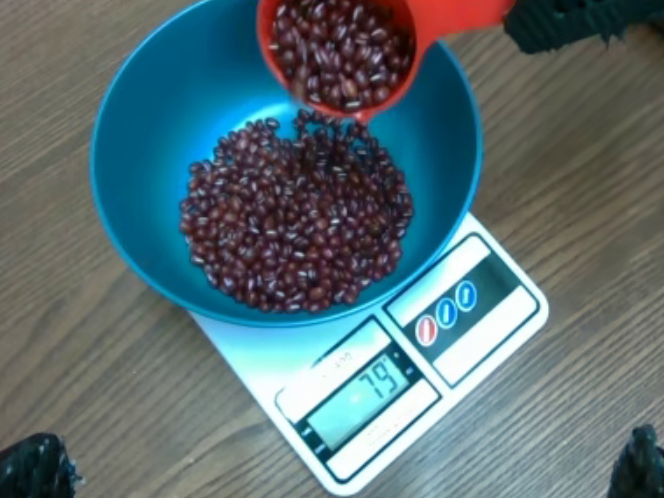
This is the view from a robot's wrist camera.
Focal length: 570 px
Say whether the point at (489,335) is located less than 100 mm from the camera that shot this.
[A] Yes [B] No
B
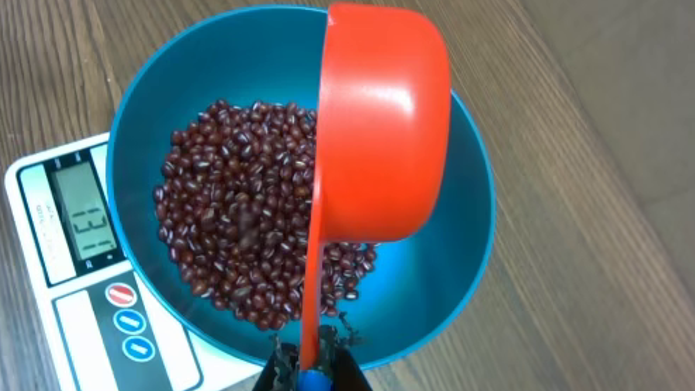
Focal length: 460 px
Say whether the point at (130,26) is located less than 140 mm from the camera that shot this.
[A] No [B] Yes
A
